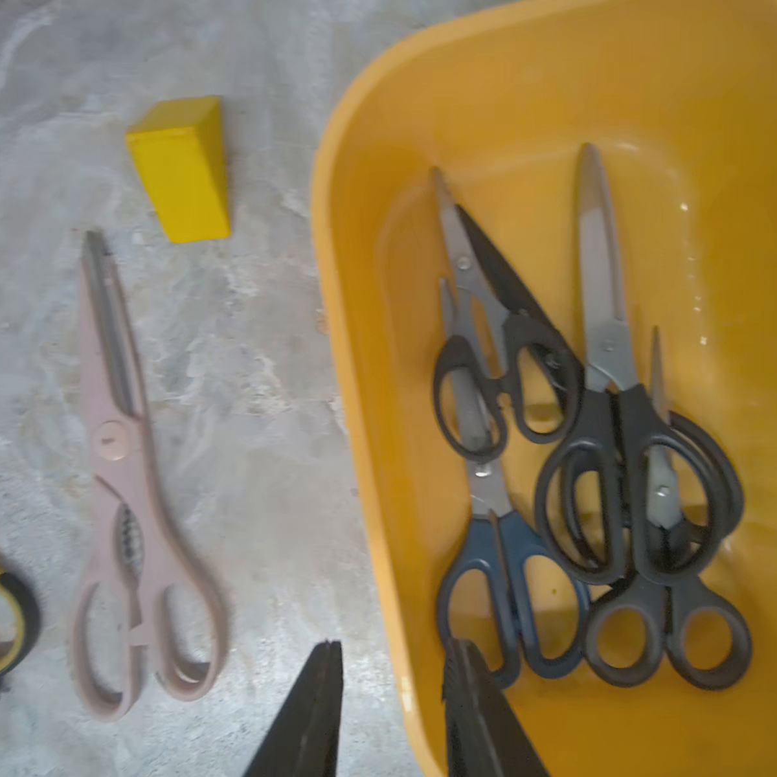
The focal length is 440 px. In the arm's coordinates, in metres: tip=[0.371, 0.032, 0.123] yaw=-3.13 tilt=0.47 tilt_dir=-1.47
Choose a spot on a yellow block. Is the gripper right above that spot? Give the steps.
Yellow block: pixel (176, 136)
Going straight down, the gripper lands at: (406, 566)
Error right in the picture ≈ -0.096 m
Error up in the picture ≈ 0.152 m
Picture right, in the arm's axes = (cos(yaw), sin(yaw)) = (cos(-3.13), sin(-3.13)) = (-1.000, -0.012)
Picture up, in the arm's axes = (-sin(yaw), cos(yaw)) = (0.012, -1.000)
Move = error right · picture right + error up · picture up = -0.096 · (-1.000, -0.012) + 0.152 · (0.012, -1.000) = (0.098, -0.151) m
New position = tip + move = (0.371, 0.032) + (0.098, -0.151) = (0.469, -0.119) m
Distance to move = √(0.098² + (-0.151)²) = 0.180 m
Lined up (within 0.02 m)? 0.180 ≥ 0.02, so no
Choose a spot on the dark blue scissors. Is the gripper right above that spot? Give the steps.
Dark blue scissors: pixel (500, 540)
Going straight down, the gripper lands at: (406, 566)
Error right in the picture ≈ 0.041 m
Error up in the picture ≈ -0.005 m (measured parallel to the ground, though from here the point appears above the landing spot)
Picture right, in the arm's axes = (cos(yaw), sin(yaw)) = (cos(-3.13), sin(-3.13)) = (-1.000, -0.012)
Picture up, in the arm's axes = (-sin(yaw), cos(yaw)) = (0.012, -1.000)
Move = error right · picture right + error up · picture up = 0.041 · (-1.000, -0.012) + (-0.005) · (0.012, -1.000) = (-0.041, 0.005) m
New position = tip + move = (0.371, 0.032) + (-0.041, 0.005) = (0.330, 0.037) m
Distance to move = √((-0.041)² + 0.005²) = 0.041 m
Lined up (within 0.02 m)? 0.041 ≥ 0.02, so no
